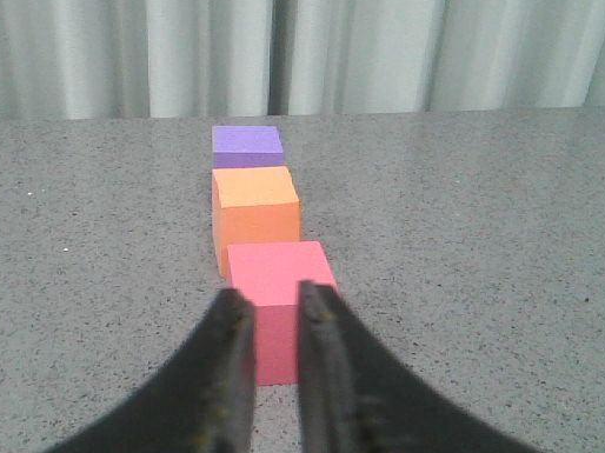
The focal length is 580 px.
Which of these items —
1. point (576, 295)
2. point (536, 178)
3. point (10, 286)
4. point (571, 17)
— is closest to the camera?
point (10, 286)

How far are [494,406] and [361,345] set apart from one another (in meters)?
0.29

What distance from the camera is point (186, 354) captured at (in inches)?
3.63

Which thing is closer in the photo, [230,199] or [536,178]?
[230,199]

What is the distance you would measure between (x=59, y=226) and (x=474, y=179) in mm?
403

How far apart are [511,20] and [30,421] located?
68.9cm

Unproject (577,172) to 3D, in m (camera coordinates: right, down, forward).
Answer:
(0.294, -0.059, 0.636)

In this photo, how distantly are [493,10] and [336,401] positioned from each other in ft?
2.48

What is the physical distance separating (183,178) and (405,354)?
287 mm

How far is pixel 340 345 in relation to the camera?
0.301 ft

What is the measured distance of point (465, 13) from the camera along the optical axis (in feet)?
2.43

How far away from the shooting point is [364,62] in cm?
74.7

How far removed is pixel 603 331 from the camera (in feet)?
1.36

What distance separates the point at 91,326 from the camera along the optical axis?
376 millimetres

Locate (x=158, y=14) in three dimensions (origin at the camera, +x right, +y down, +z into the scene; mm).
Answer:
(-162, -238, 632)

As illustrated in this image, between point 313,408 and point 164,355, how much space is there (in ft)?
0.92

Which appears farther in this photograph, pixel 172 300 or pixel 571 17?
pixel 571 17

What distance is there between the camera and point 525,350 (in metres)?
0.39

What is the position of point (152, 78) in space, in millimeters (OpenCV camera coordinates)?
(-180, -177, 675)

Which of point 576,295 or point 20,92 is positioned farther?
point 20,92

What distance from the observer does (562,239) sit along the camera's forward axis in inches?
20.28

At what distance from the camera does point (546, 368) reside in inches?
14.98

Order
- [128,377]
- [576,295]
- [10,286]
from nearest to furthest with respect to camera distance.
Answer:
[128,377] < [10,286] < [576,295]
